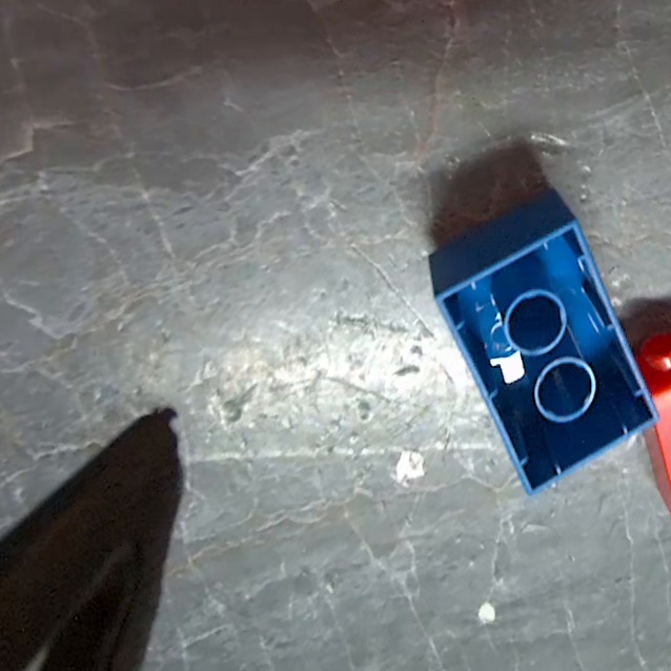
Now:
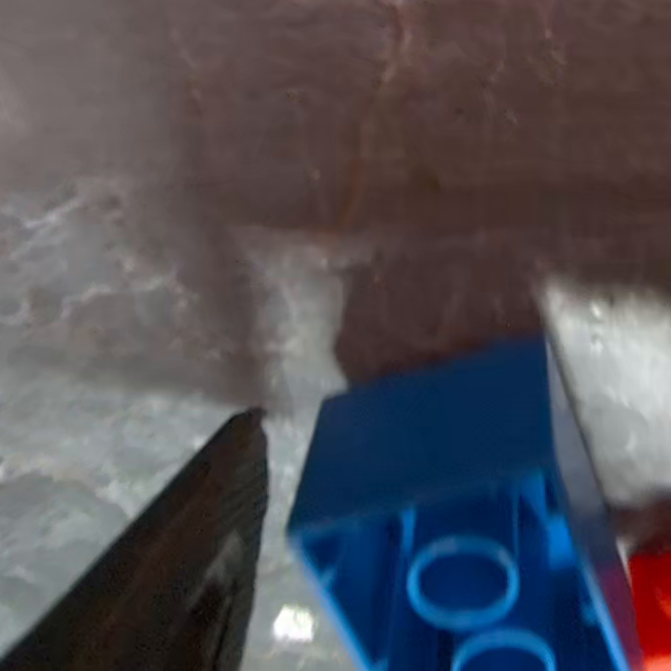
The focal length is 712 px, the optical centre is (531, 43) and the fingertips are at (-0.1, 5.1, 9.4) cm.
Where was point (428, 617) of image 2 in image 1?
[518, 346]
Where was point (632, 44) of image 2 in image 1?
[577, 10]
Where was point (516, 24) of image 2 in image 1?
[515, 7]
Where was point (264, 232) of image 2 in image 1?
[382, 157]
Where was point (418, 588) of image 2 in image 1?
[510, 332]
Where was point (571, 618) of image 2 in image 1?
[600, 343]
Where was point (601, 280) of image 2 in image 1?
[580, 158]
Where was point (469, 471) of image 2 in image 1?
[530, 244]
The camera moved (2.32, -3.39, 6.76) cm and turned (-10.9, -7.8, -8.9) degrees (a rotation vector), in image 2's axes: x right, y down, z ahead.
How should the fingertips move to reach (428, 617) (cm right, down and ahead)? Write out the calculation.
Match in image 1: (518, 346)
Lens distortion: small
Corrected for the turn = (518, 346) rotated by (10.9, 7.8, 8.9) degrees = (579, 199)
Shift in y = 199 - 617 = -418 px
Pixels from centre = 199 - 43 = 156 px
Depth = (focal length * move down - pixels from centre * move ahead) / shift = (712 * (-3.39) - 156 * 6.76) / (-418) = (-2413.68 - 1054.56) / (-418) = -3468.24 / (-418) = 8.3 cm
Right of the camera: about -1.2 cm
Down from the camera: about 6.3 cm
Offset = (right, down, depth) - fingertips = (-1.2, 6.3, 8.3) - (-0.1, 5.1, 9.4) = (-1.1, 1.2, -1.1) cm
Between the fingers? yes
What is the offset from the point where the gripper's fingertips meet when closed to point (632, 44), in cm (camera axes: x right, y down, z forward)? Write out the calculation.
Match in image 1: (577, 10)
Lens distortion: small
Corrected for the turn = (577, 10) rotated by (10.9, 7.8, 8.9) degrees = (694, -115)
Shift in y = -115 - 44 = -159 px
Pixels from centre = -115 - 43 = -158 px
Depth = (focal length * move down - pixels from centre * move ahead) / shift = (712 * (-3.39) - (-158) * 6.76) / (-159) = (-2413.68 - (-1068.08)) / (-159) = -1345.6 / (-159) = 8.5 cm
Right of the camera = (x - centre x) * depth / focal length = (632 - 531) * 8.5 / 712 = 1.2 cm
Down from the camera = (y - centre y) * depth / focal length = (44 - 43) * 8.5 / 712 = 0.0 cm
Offset = (right, down, depth) - fingertips = (1.2, 0.0, 8.5) - (-0.1, 5.1, 9.4) = (1.3, -5.1, -0.9) cm
Between the fingers? no
